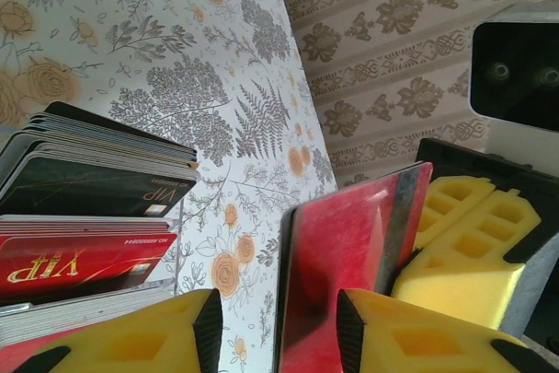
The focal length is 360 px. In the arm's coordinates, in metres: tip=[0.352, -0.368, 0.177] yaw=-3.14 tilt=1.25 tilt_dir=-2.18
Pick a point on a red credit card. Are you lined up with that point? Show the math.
Red credit card: at (27, 265)
Where the gripper would land if lowered vertically: (279, 305)
Error right in the picture: about -0.015 m
Error up in the picture: about 0.019 m
Picture right, in the arm's axes = (cos(yaw), sin(yaw)) = (cos(-3.14), sin(-3.14)) = (-1.000, -0.002)
Picture up, in the arm's axes = (-sin(yaw), cos(yaw)) = (0.002, -1.000)
Move = error right * picture right + error up * picture up = -0.015 * (-1.000, -0.002) + 0.019 * (0.002, -1.000) = (0.015, -0.019) m
Target = tip + move = (0.352, -0.368) + (0.015, -0.019) = (0.367, -0.387) m
Distance to move = sqrt(0.015^2 + (-0.019)^2) = 0.024 m
Lined up (within 0.02 m)? 0.024 >= 0.02, so no
